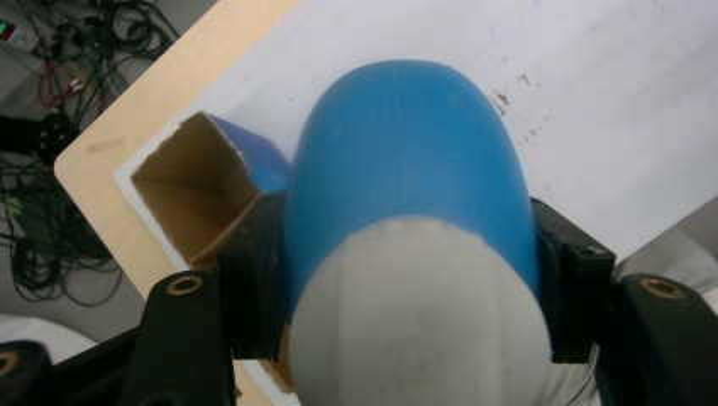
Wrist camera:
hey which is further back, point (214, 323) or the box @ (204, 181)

The box @ (204, 181).

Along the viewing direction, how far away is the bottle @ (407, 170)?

0.075 meters.

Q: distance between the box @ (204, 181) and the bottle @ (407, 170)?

0.438 meters.

